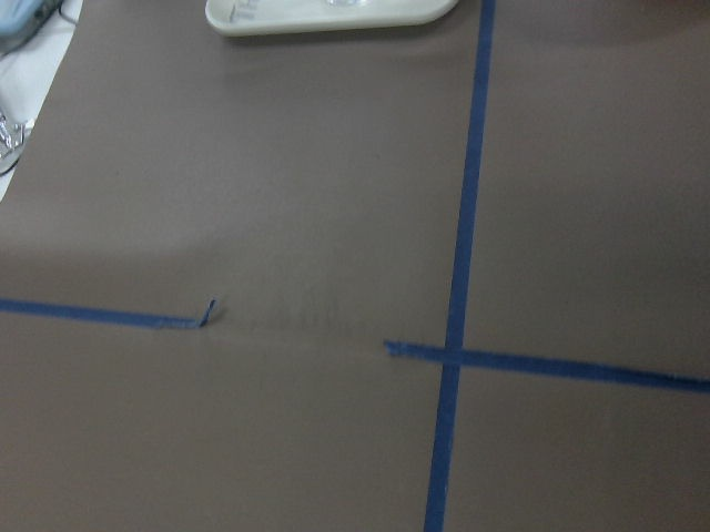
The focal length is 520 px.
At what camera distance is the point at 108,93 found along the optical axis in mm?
477

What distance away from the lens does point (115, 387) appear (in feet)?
1.156

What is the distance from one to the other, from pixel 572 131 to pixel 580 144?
1.1cm

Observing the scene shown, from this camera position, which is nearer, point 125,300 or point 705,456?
point 705,456

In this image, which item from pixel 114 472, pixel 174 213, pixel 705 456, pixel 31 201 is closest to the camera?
pixel 705 456

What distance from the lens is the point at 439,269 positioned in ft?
1.047

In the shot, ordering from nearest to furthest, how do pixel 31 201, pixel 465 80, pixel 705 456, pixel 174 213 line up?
pixel 705 456
pixel 465 80
pixel 174 213
pixel 31 201

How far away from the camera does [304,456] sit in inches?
11.72

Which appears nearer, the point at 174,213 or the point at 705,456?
the point at 705,456

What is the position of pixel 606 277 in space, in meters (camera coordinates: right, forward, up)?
(0.141, 0.291, -0.005)

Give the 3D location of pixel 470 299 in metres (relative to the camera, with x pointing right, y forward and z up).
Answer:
(0.069, 0.307, -0.018)

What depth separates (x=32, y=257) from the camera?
16.66 inches

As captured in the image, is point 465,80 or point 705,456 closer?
point 705,456

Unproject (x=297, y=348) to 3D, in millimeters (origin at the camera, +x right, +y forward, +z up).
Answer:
(-36, 325, -50)

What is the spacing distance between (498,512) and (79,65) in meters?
0.532

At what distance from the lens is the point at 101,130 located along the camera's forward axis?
460 millimetres

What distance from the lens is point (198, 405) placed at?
1.081 ft

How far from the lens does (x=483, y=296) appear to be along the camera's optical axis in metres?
0.306

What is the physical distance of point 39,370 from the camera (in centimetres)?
37.6

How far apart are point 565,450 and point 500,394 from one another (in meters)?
0.041

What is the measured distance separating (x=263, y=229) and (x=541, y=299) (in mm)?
193

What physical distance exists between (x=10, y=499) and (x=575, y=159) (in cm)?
43.1

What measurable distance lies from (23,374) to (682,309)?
0.435 meters
